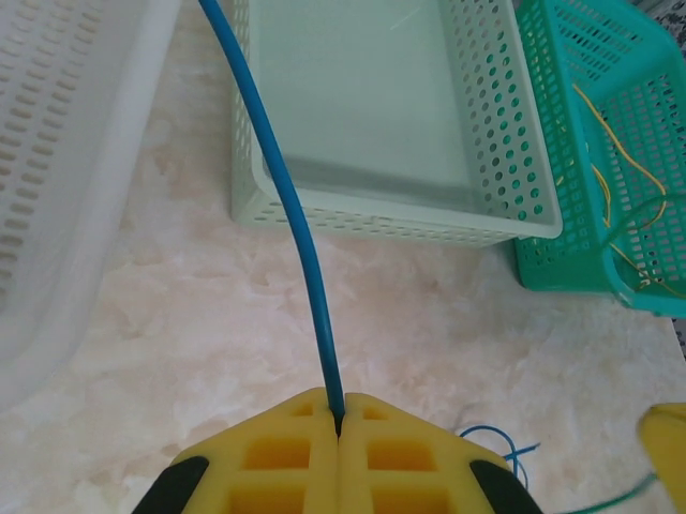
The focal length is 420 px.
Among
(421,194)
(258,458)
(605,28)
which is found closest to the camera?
(258,458)

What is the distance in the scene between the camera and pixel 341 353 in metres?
0.305

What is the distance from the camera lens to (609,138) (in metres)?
0.545

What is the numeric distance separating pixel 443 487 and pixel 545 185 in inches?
13.24

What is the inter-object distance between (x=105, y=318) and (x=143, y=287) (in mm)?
27

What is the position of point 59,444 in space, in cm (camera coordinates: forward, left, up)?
(21.6, 14.3, -9.6)

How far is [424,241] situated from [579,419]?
9.33 inches

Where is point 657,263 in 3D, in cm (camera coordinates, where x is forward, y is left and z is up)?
(48.4, -37.4, -0.4)

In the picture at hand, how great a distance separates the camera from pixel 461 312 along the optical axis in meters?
0.370

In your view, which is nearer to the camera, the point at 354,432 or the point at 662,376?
the point at 354,432

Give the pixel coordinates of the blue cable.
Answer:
(303,236)

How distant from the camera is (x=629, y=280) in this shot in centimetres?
49.6

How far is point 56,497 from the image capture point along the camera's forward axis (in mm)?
210

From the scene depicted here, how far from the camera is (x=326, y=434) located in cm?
7.2

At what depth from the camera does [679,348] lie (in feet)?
1.713

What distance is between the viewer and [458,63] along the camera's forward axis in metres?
0.439

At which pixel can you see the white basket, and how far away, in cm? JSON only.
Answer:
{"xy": [64, 161], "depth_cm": 24.9}

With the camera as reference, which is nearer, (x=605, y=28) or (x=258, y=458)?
(x=258, y=458)

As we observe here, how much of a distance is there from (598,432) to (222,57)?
1.592 ft
